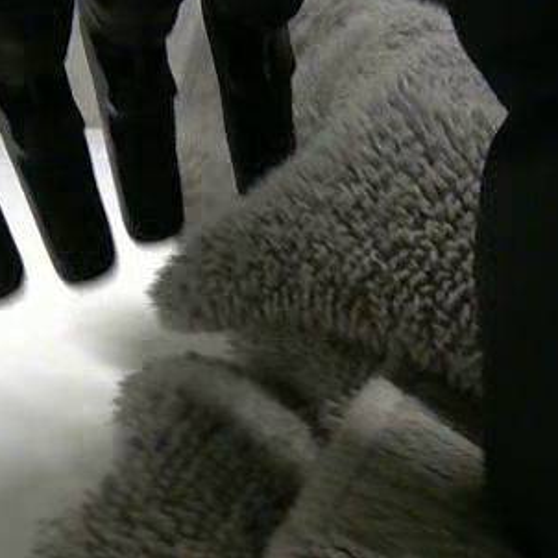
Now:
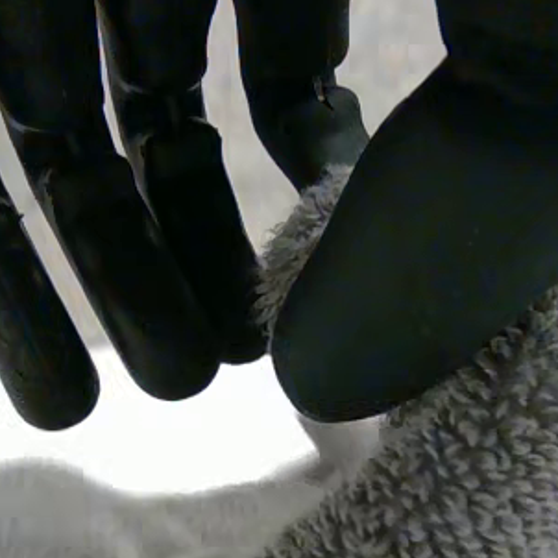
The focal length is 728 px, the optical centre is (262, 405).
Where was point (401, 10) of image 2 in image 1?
out of view
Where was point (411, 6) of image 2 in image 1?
out of view
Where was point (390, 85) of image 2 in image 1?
out of view
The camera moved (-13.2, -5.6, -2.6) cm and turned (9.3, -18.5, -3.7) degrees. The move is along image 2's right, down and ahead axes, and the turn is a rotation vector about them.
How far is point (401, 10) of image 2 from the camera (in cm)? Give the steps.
Match in image 1: out of view, so can't triangulate
Depth ≈ 82.6 cm
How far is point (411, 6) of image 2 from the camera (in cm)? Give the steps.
Match in image 1: out of view, so can't triangulate
Depth ≈ 83.2 cm
